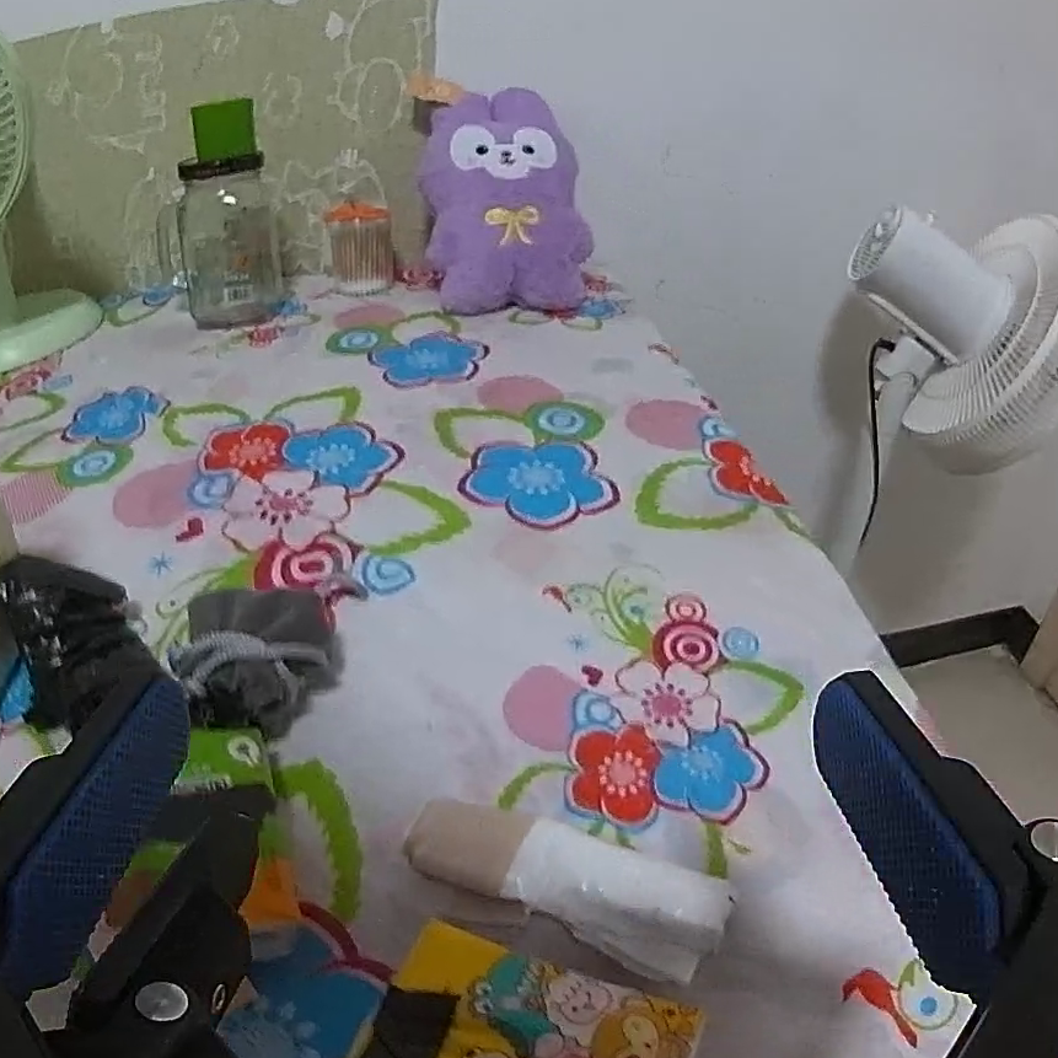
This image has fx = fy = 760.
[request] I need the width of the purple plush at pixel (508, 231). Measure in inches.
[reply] about 4.7 in
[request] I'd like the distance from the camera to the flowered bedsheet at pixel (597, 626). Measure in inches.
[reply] about 11.7 in
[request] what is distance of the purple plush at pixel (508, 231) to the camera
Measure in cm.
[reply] about 58.7 cm
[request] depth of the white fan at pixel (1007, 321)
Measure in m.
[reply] about 0.591 m
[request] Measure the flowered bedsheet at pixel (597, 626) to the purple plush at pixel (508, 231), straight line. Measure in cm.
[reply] about 38.4 cm
